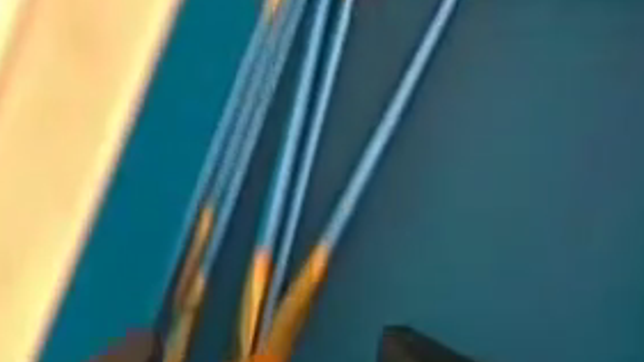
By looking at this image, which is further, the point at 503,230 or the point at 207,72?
the point at 503,230

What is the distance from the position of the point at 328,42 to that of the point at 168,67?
0.080 metres

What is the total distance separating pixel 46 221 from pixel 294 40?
10.9 centimetres

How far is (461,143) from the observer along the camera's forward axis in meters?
0.256

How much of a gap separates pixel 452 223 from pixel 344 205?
3.5cm

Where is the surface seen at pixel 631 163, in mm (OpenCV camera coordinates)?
(96, -5, 254)

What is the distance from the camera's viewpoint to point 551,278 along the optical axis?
249mm

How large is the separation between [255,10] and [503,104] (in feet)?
0.288

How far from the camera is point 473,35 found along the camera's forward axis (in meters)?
0.262

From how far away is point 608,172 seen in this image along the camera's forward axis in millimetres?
254

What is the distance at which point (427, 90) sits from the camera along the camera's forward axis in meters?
0.259

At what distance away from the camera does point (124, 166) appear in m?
0.190

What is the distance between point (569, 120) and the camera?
0.842ft

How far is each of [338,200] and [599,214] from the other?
3.23 inches

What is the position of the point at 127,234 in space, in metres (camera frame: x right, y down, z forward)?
(-0.055, 0.015, 0.204)

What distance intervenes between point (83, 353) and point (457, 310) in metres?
0.120

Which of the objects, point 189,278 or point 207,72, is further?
point 189,278

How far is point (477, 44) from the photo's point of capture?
0.857ft

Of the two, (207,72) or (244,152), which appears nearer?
(207,72)

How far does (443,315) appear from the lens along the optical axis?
247 millimetres

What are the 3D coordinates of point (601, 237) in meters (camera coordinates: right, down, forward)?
(0.087, 0.018, 0.250)
